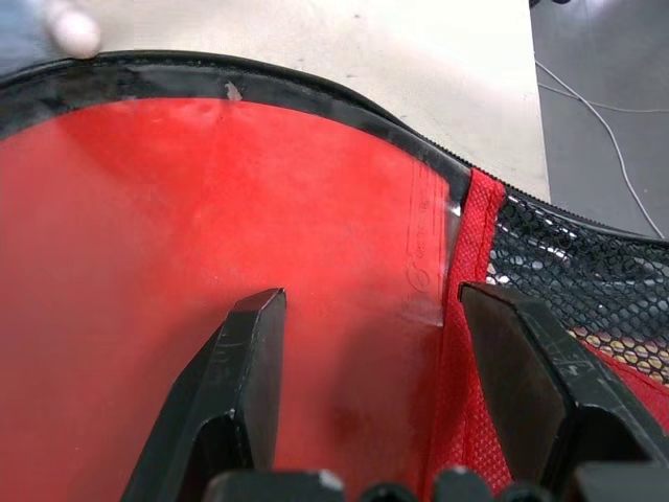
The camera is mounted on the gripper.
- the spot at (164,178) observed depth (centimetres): 12.0
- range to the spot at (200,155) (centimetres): 12.5
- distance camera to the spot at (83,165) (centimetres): 11.7
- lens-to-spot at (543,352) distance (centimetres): 6.8
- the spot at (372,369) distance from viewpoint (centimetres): 10.3
